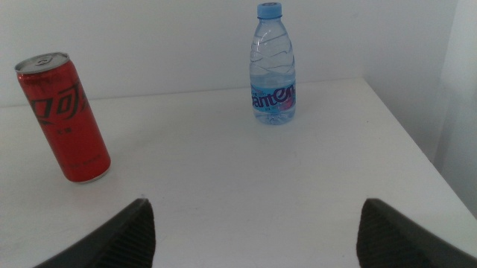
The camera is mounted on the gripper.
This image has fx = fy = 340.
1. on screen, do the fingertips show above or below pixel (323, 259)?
above
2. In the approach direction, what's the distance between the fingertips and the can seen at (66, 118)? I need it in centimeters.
about 24.9 cm
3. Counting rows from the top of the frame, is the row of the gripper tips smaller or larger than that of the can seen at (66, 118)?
larger
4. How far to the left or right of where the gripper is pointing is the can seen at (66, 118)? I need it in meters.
0.194 m to the left
